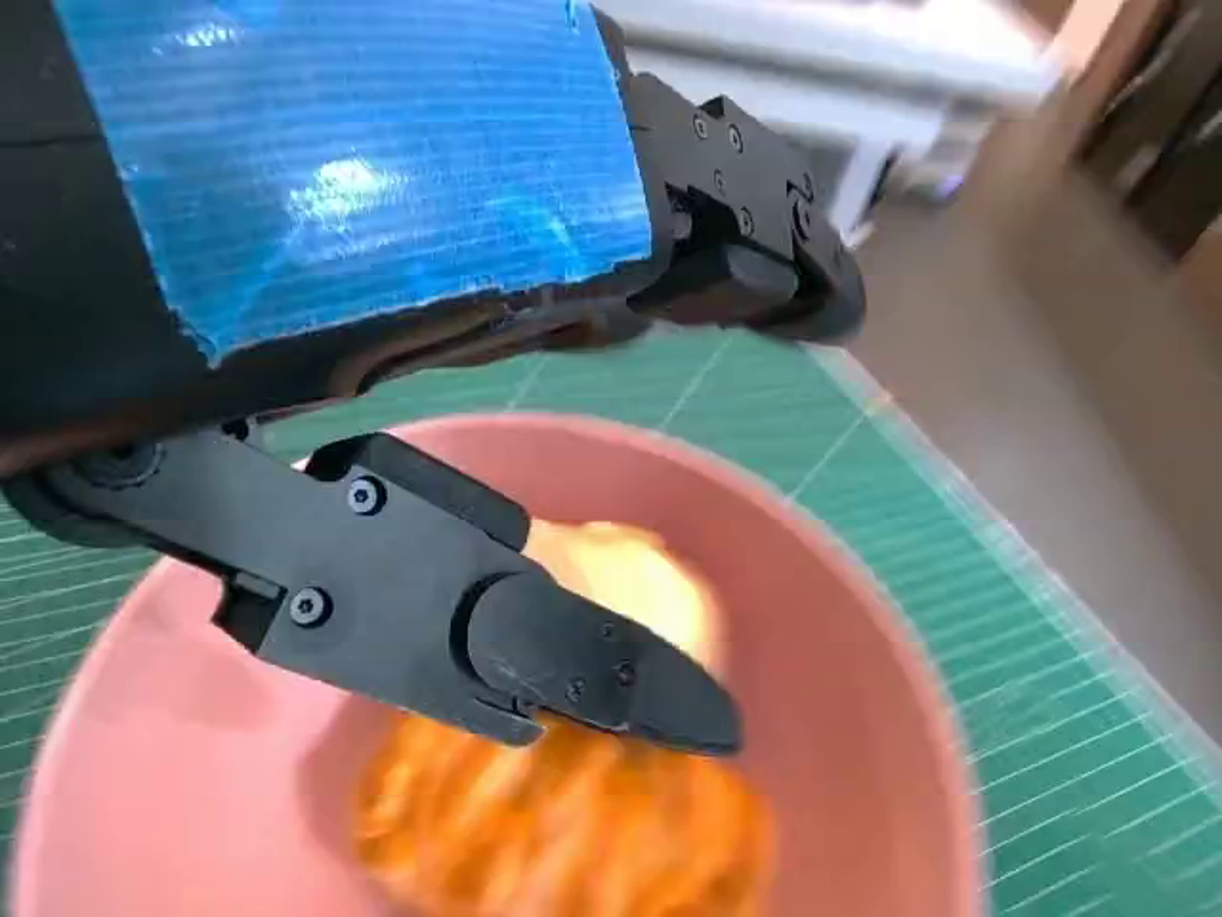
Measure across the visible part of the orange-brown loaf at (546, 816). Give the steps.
True size ≈ 10.4 cm
Edges: (354, 816), (770, 816)
Size in the image = 770 - 354 = 416 px
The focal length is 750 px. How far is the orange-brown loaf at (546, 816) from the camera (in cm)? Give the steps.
Depth = focal length × true size / size in the image = 750 × 10.4 / 416 = 18.8 cm
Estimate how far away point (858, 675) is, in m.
0.203
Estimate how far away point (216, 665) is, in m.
0.179
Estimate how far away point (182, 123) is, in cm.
5.2
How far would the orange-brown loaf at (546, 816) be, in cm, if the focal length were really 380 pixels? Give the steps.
Depth = focal length × true size / size in the image = 380 × 10.4 / 416 = 9.5 cm
